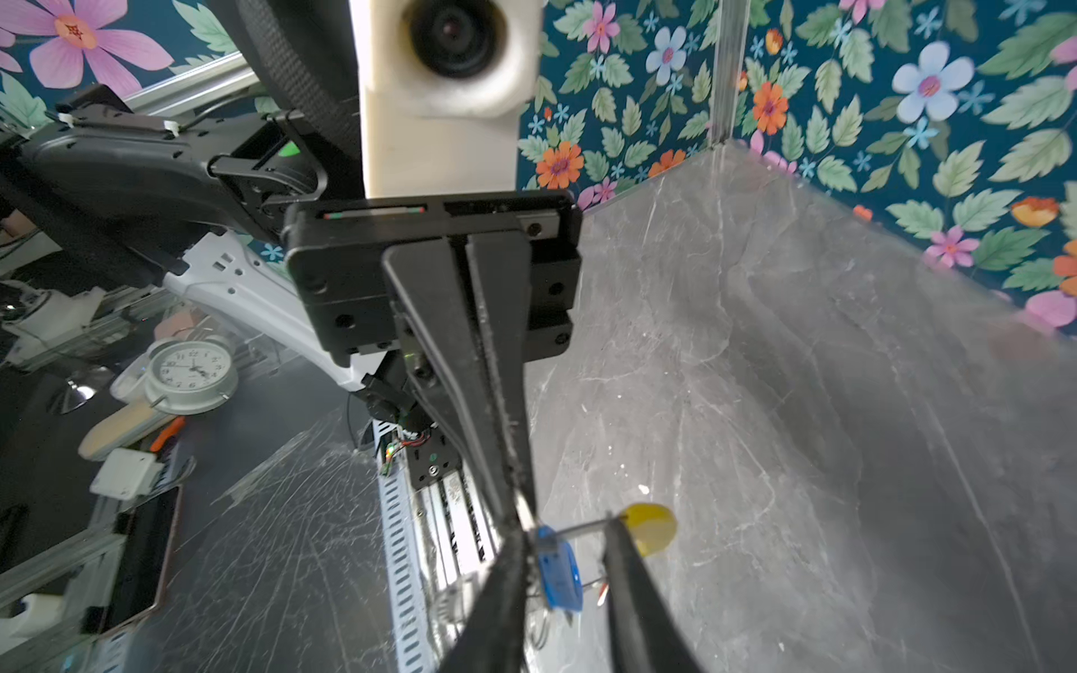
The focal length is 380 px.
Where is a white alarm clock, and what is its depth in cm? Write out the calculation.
Pixel: (192, 379)
Opposite edges: (184, 342), (196, 412)
Apparent size = √((196 - 184)² + (412 - 342)²) = 71 px
Actual size ≈ 11.7 cm
Depth = focal length × actual size / apparent size = 380 × 11.7 / 71 = 62.6 cm
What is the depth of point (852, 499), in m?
0.405
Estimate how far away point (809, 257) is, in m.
0.598
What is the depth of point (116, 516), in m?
0.570
